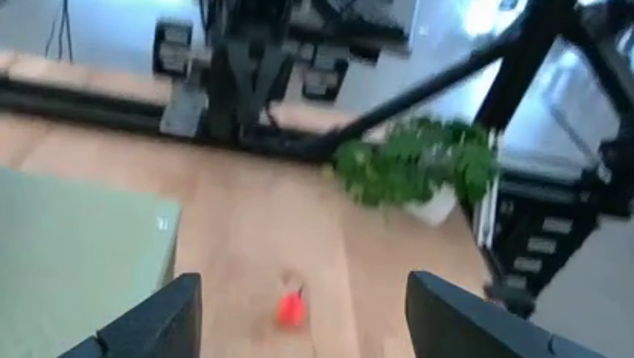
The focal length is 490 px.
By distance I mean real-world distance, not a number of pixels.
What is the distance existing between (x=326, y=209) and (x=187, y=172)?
0.190m

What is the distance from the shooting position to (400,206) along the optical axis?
70.2 centimetres

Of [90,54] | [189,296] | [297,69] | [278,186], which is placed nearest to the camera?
[189,296]

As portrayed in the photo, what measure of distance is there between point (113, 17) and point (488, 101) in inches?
117.48

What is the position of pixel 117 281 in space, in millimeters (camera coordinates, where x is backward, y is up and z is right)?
(-289, -63, -123)

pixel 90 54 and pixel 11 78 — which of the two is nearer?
pixel 11 78

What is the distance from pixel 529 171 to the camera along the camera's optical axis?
852 mm

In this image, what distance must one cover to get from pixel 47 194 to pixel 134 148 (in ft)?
1.075

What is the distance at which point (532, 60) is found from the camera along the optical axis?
66.2cm

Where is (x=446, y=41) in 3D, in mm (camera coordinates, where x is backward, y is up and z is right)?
(-3609, 949, 885)

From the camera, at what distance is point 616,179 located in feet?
2.625

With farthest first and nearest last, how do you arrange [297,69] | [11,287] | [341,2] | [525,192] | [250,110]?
[341,2]
[525,192]
[297,69]
[250,110]
[11,287]

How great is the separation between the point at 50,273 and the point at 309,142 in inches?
18.93

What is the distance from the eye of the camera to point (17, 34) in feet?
8.485

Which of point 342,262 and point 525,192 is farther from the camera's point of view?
point 525,192

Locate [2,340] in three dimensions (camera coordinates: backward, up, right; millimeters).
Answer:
(-237, -85, -166)

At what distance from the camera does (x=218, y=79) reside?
45.3 centimetres

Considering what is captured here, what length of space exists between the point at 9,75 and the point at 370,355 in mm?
633

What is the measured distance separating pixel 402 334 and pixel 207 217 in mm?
258

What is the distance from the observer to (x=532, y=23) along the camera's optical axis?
63.8cm

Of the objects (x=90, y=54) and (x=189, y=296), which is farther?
(x=90, y=54)

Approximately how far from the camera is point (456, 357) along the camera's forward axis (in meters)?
0.086

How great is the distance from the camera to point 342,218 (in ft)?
2.131
